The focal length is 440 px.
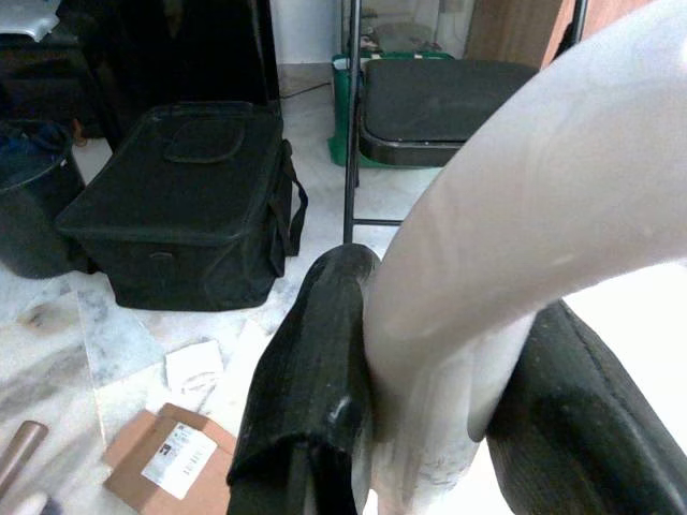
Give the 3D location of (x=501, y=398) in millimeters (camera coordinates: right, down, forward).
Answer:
(24, 22, 66)

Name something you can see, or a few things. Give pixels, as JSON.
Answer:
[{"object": "pale dustpan handle", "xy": [505, 247]}]

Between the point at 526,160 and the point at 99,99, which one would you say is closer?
the point at 526,160

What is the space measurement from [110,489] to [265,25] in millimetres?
1031

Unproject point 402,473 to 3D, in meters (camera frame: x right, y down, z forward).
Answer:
(0.011, 0.040, 0.078)

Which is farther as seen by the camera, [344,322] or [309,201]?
[309,201]

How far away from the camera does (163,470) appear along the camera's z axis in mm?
651

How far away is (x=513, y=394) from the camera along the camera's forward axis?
63mm

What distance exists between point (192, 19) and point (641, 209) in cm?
115.7

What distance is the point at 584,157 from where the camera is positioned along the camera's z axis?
0.191ft

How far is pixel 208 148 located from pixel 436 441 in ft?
3.034

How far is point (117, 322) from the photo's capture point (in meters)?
0.887

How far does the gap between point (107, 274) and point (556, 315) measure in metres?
0.912

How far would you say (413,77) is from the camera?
2.661ft

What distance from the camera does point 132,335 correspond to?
869mm

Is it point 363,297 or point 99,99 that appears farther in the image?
point 99,99

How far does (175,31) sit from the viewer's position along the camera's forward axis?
102.8cm

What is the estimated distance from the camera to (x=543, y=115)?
62 mm
